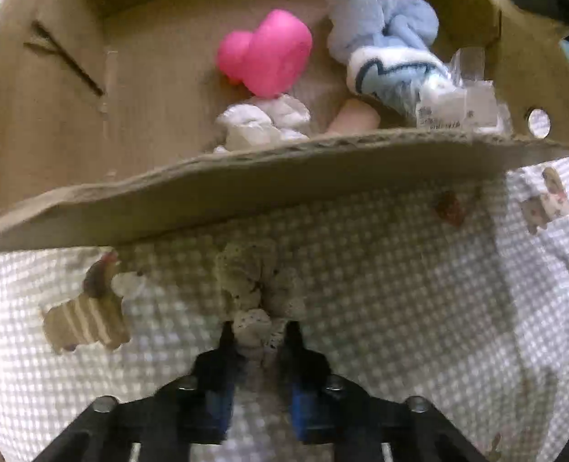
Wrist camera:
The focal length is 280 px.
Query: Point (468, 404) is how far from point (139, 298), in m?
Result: About 0.171m.
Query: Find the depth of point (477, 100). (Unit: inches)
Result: About 4.4in.
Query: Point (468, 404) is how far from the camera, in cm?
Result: About 9.8cm.
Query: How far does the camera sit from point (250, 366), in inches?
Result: About 4.2in.
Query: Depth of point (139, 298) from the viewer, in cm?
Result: About 11.2cm.
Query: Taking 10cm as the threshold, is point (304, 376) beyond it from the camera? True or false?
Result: False.
